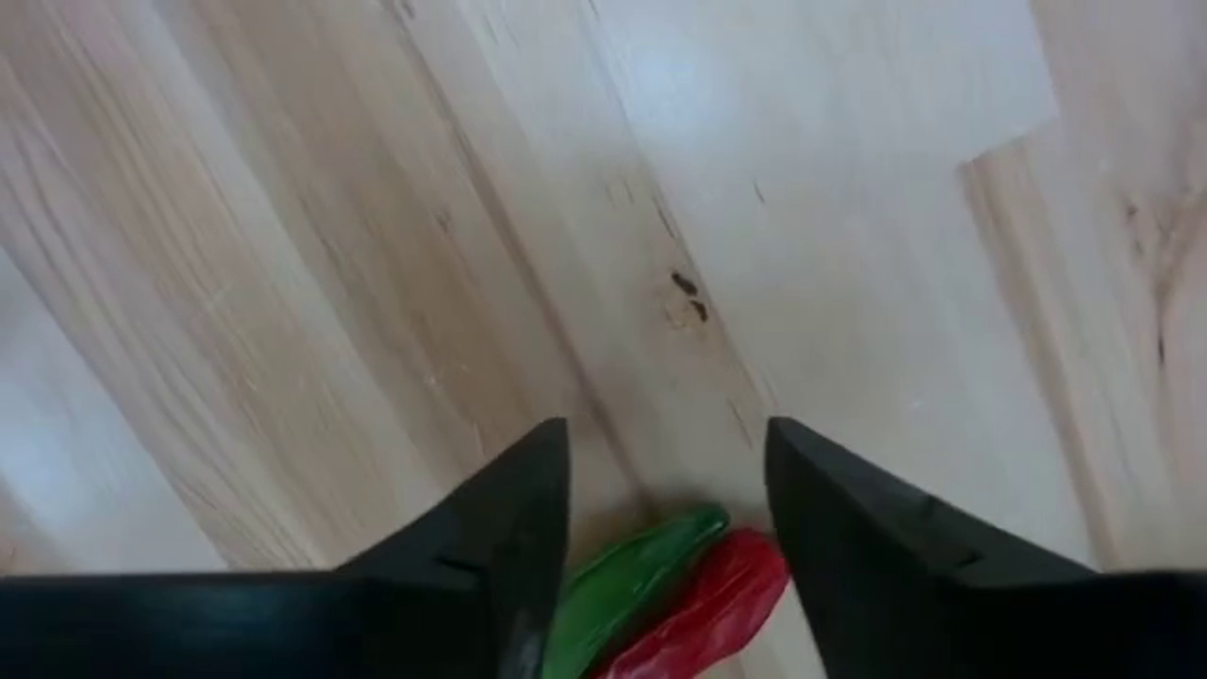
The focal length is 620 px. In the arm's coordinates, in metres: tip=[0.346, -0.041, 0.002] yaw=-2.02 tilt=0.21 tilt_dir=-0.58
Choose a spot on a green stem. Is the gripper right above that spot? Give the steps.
Green stem: pixel (615, 589)
Where the gripper would land: (667, 435)
Gap right in the image ≈ -0.010 m
Gap up in the image ≈ -0.027 m
Image right, in the arm's axes = (cos(yaw), sin(yaw)) = (cos(-2.02), sin(-2.02)) = (-0.434, -0.901)
Image up, in the arm's axes = (-sin(yaw), cos(yaw)) = (0.901, -0.434)
Move = gap right × image right + gap up × image up = -0.010 × (-0.434, -0.901) + (-0.027) × (0.901, -0.434) = (-0.020, 0.021) m
Goal = tip + move = (0.346, -0.041) + (-0.020, 0.021) = (0.326, -0.020) m
Distance to move = √((-0.020)² + 0.021²) = 0.029 m
Lined up (within 0.02 m)? 0.029 ≥ 0.02, so no
